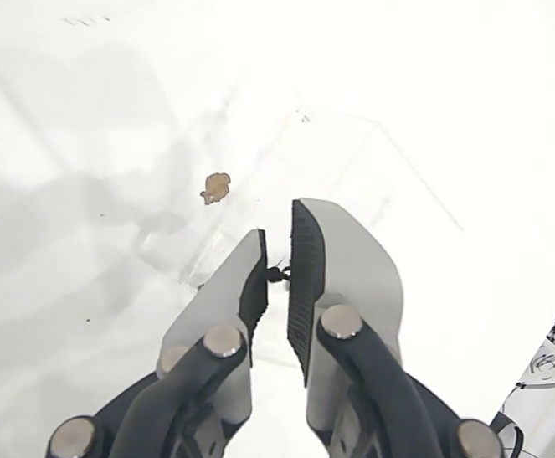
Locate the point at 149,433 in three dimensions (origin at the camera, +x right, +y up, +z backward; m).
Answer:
(-0.021, -0.033, -0.067)

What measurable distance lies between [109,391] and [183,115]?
0.114m

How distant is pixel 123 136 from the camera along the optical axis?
0.441 ft

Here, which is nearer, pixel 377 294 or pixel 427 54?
pixel 377 294

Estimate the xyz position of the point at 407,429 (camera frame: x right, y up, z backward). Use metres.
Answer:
(0.021, -0.033, -0.067)

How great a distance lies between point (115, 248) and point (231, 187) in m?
0.048

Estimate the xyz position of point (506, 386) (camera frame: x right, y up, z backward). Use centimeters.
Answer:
(28.0, -19.7, -50.1)

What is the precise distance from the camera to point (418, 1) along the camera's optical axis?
18.3 centimetres

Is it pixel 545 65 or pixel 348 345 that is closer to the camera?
pixel 348 345

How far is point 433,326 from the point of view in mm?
321

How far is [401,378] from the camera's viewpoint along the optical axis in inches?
2.93

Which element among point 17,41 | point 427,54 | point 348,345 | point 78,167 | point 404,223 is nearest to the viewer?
point 348,345

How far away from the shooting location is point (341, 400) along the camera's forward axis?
81 millimetres

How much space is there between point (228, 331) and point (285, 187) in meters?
0.107

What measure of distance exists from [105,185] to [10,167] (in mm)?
27

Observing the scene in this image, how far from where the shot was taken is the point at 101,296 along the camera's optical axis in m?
0.153

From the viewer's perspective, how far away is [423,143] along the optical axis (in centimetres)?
22.6

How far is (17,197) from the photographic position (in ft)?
0.408

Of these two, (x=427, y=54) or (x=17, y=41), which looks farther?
(x=427, y=54)

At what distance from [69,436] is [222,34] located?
0.123m

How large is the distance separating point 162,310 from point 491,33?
23.1cm

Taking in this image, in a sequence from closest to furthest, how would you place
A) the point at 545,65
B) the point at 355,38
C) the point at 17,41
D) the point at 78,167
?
1. the point at 17,41
2. the point at 78,167
3. the point at 355,38
4. the point at 545,65

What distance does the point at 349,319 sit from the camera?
8.3 cm
